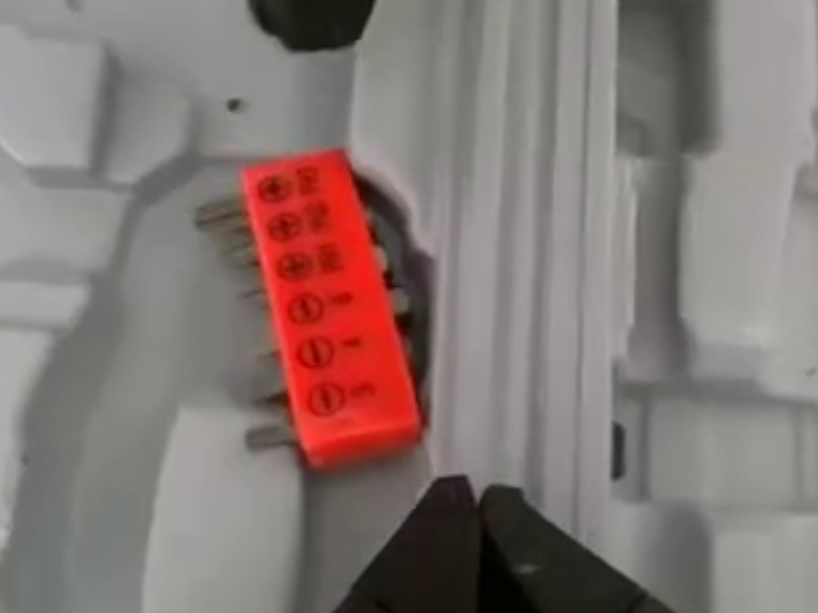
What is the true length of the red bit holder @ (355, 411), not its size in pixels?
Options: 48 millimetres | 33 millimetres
48 millimetres
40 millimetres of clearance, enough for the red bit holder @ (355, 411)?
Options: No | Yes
Yes
